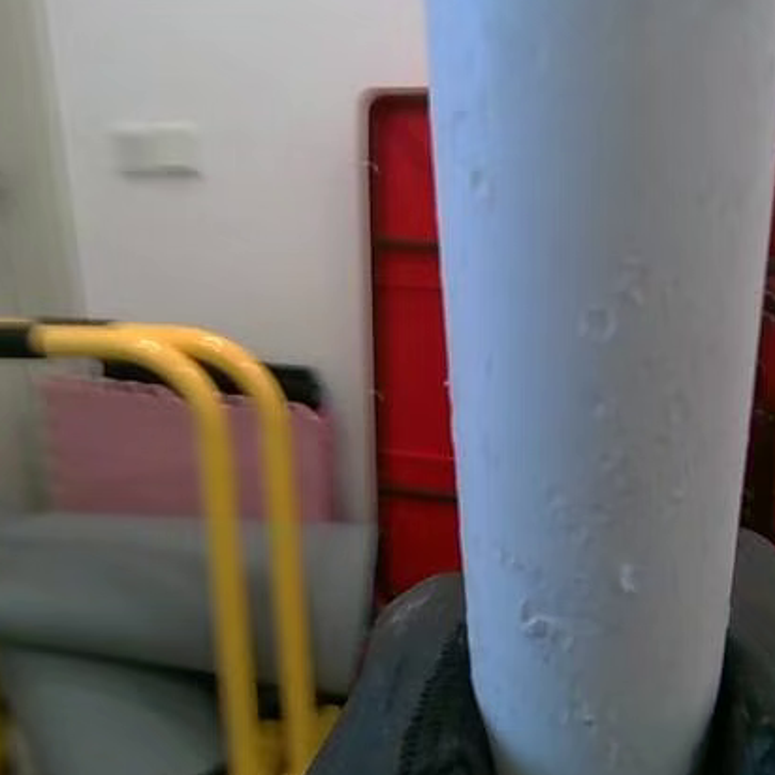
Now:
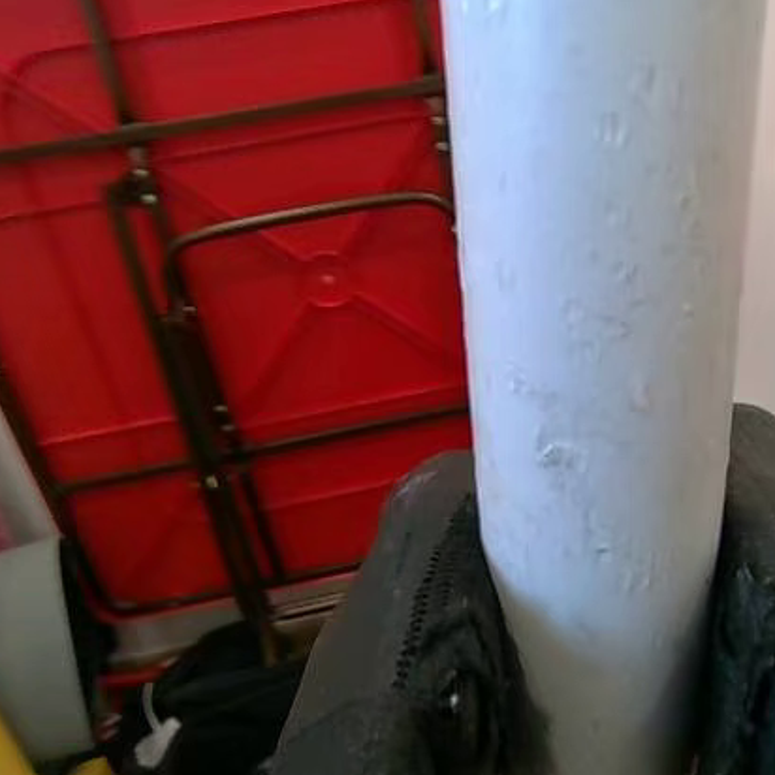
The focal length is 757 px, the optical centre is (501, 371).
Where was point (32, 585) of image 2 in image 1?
[354, 557]
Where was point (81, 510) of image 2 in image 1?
[395, 512]
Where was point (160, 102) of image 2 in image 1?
hidden
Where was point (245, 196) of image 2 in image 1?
hidden
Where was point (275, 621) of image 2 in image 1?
hidden
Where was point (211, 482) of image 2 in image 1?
hidden
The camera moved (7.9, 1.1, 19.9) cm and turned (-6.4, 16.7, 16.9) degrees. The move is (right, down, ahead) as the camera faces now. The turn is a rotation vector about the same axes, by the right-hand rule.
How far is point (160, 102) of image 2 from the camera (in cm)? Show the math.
In image 1: hidden, so can't triangulate
Estimated depth ≈ 83.4 cm
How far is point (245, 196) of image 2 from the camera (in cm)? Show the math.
In image 1: hidden, so can't triangulate
Estimated depth ≈ 87.6 cm
